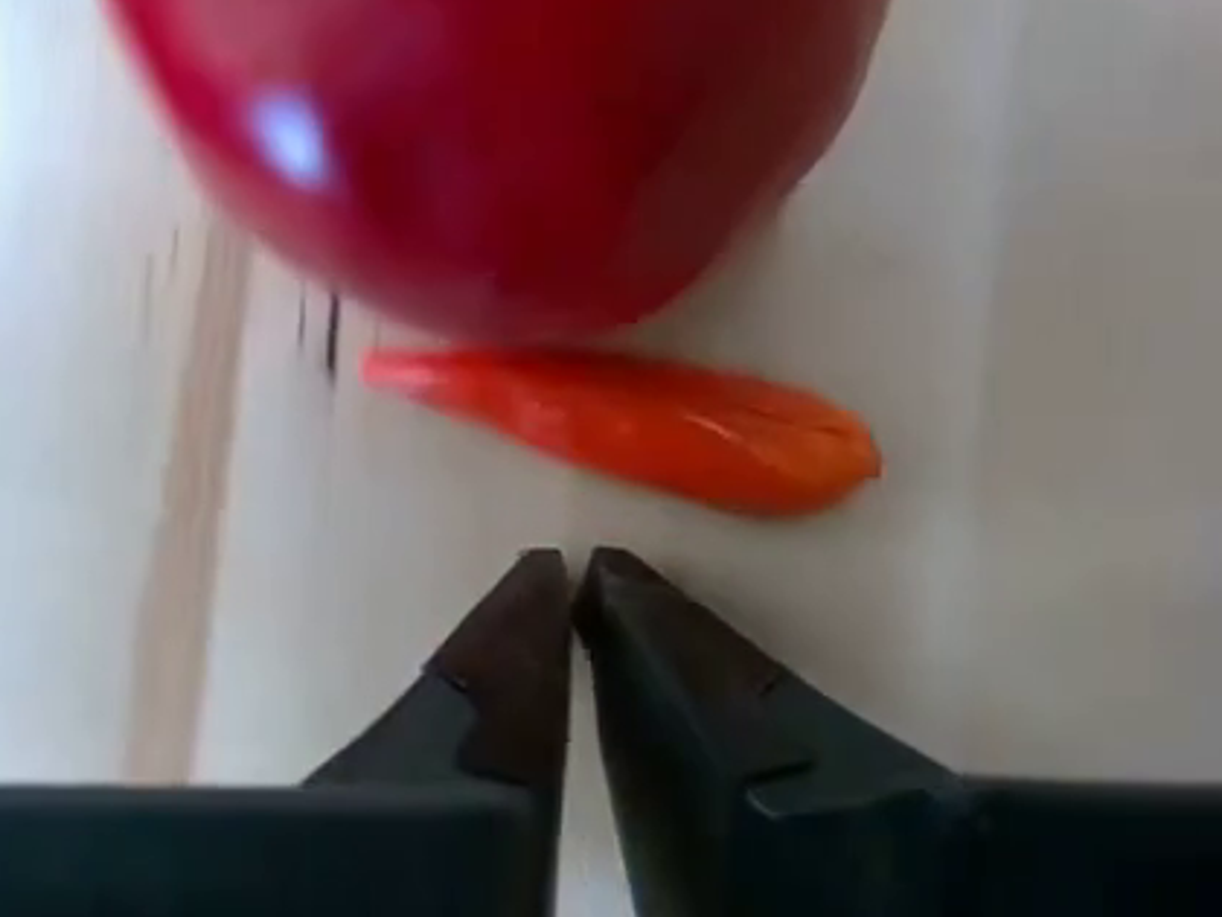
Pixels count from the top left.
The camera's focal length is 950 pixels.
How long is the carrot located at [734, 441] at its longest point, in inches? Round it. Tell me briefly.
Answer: At its longest, the carrot located at [734, 441] measures roughly 2in.
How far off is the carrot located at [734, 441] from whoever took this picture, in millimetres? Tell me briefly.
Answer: The carrot located at [734, 441] sits 96mm from the camera.
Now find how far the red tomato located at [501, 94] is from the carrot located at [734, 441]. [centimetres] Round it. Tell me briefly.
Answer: Straight-line distance, the carrot located at [734, 441] to the red tomato located at [501, 94]: 5cm.
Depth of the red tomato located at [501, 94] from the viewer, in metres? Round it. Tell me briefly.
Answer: The red tomato located at [501, 94] lies at roughly 0.06m from the camera.
